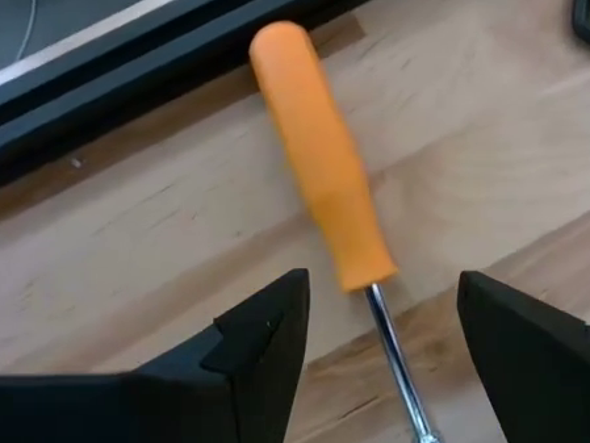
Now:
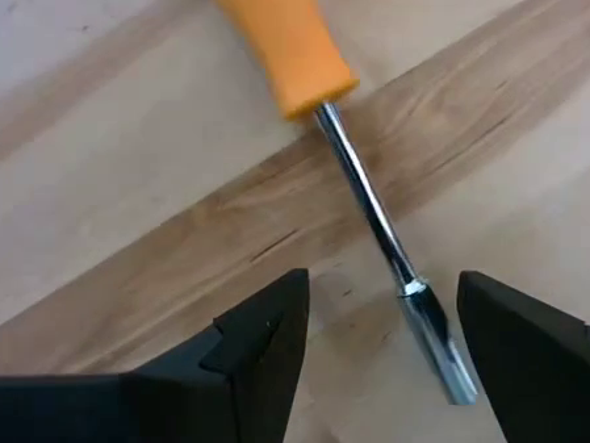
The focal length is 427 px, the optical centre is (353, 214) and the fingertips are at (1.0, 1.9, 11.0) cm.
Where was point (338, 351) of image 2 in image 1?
out of view
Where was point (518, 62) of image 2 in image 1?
[559, 272]
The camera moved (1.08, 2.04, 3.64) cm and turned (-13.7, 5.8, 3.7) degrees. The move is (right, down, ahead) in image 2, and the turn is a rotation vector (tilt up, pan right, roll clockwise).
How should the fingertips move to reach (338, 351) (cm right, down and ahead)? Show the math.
In image 1: out of view, so can't triangulate
Depth by eye ≈ 11.5 cm
Right of the camera = (x - centre x) · depth / focal length = (338 - 353) · 11.5 / 427 = -0.4 cm
Down from the camera = (y - centre y) · depth / focal length = (351 - 214) · 11.5 / 427 = 3.7 cm
Offset = (right, down, depth) - fingertips = (-0.4, 3.7, 11.5) - (1.0, 1.9, 11.0) = (-1.4, 1.8, 0.5) cm
Between the fingers? no
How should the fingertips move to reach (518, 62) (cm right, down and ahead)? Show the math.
In image 1: (559, 272)
Lens distortion: small
Without the rotation = (559, 272) rotated by (13.7, -5.8, -3.7) degrees = (508, 158)
Parallax in y = 158 - 62 = 96 px
Pixels from centre = 158 - 214 = -56 px
Depth = (focal length · move down - pixels from centre · move ahead) / parallax = (427 · 2.04 - (-56) · 3.64) / 96 = (871.08 - (-203.84)) / 96 = 1074.92 / 96 = 11.2 cm
Right of the camera = (x - centre x) · depth / focal length = (518 - 353) · 11.2 / 427 = 4.3 cm
Down from the camera = (y - centre y) · depth / focal length = (62 - 214) · 11.2 / 427 = -4.0 cm
Offset = (right, down, depth) - fingertips = (4.3, -4.0, 11.2) - (1.0, 1.9, 11.0) = (3.3, -5.9, 0.2) cm
Between the fingers? no
